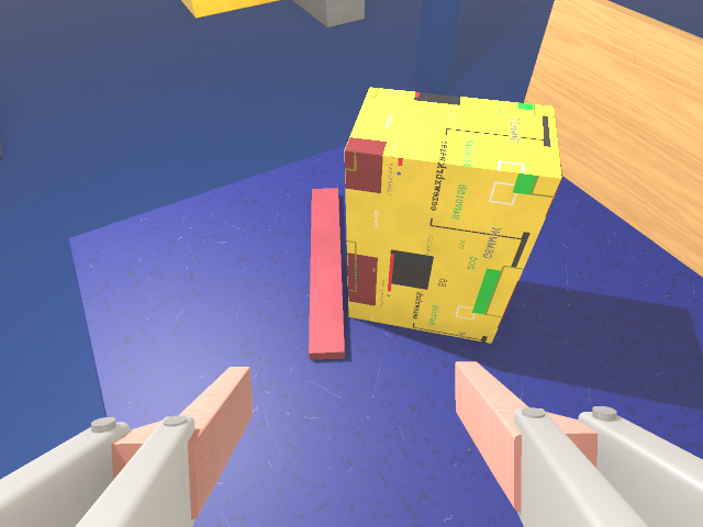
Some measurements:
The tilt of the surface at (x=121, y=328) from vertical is 90 deg.
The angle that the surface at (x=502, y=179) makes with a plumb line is 0 deg.
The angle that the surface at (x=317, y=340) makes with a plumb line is 90 deg.
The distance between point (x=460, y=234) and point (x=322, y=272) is 19.0 cm.
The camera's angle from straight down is 41 deg.
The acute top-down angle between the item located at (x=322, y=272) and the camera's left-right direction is 87 deg.
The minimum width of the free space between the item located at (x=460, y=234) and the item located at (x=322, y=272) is 0.6 cm.
